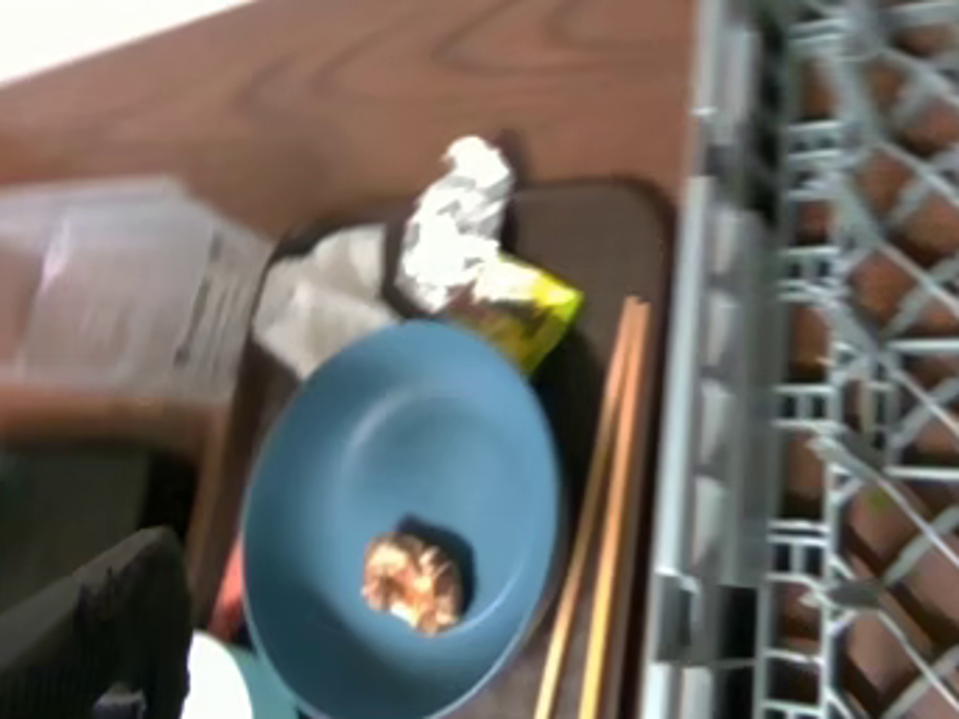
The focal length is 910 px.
How far ahead of your fingertips is the brown tray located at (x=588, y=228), counting only the way the gripper faces? Answer: 41 centimetres more.
how far sideways is the brown tray from the tool tip Answer: Just about 1 centimetre to the left.
